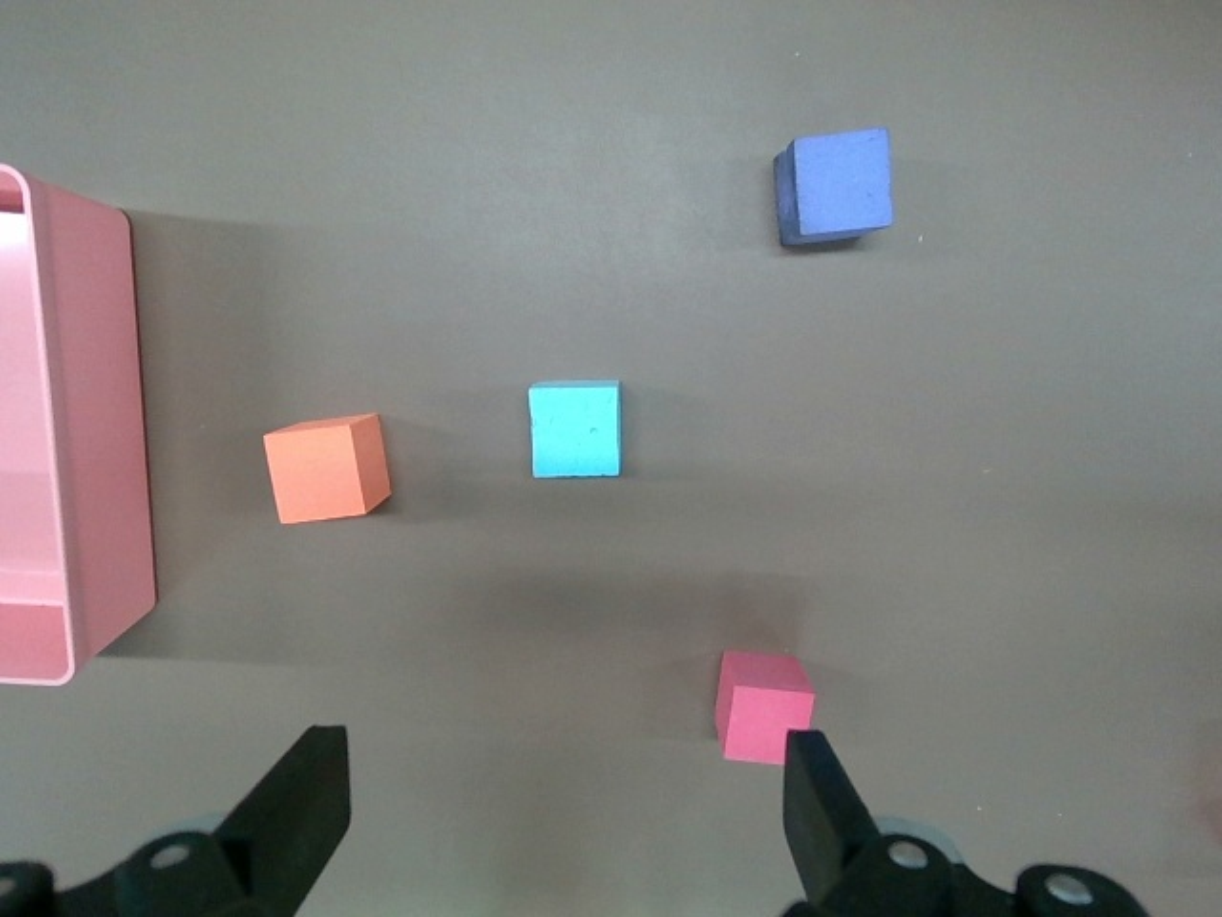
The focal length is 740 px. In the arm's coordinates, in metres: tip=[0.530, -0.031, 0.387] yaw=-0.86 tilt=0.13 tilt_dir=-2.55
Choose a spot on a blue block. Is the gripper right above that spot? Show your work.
Blue block: at (833, 180)
Going straight down, the gripper lands at: (608, 450)
Error right in the image ~ 0.143 m
Error up in the image ~ 0.168 m
Image right, in the arm's axes = (cos(yaw), sin(yaw)) = (cos(-0.86), sin(-0.86)) = (0.652, -0.758)
Image up, in the arm's axes = (-sin(yaw), cos(yaw)) = (0.758, 0.652)
Move = error right * image right + error up * image up = 0.143 * (0.652, -0.758) + 0.168 * (0.758, 0.652) = (0.221, 0.001) m
Target = tip + move = (0.530, -0.031) + (0.221, 0.001) = (0.751, -0.030) m
Length of the move = sqrt(0.221**2 + 0.001**2) = 0.221 m
Lined up (within 0.02 m)? 0.221 >= 0.02, so no
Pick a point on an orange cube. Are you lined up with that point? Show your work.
Orange cube: at (325, 463)
Going straight down, the gripper lands at: (608, 450)
Error right in the image ~ -0.189 m
Error up in the image ~ -0.005 m
Image right, in the arm's axes = (cos(yaw), sin(yaw)) = (cos(-0.86), sin(-0.86)) = (0.652, -0.758)
Image up, in the arm's axes = (-sin(yaw), cos(yaw)) = (0.758, 0.652)
Move = error right * image right + error up * image up = -0.189 * (0.652, -0.758) + (-0.005) * (0.758, 0.652) = (-0.127, 0.140) m
Target = tip + move = (0.530, -0.031) + (-0.127, 0.140) = (0.403, 0.109) m
Length of the move = sqrt((-0.127)**2 + 0.140**2) = 0.189 m
Lined up (within 0.02 m)? 0.189 >= 0.02, so no
